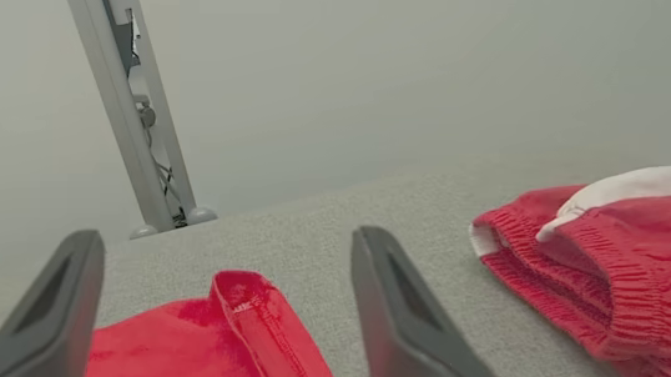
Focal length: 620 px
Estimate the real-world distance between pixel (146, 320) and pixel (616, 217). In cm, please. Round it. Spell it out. twenty-three centimetres
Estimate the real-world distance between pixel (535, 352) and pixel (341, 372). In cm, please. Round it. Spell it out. eight centimetres
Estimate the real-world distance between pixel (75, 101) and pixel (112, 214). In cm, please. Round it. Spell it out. fourteen centimetres
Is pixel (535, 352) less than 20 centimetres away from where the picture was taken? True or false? false
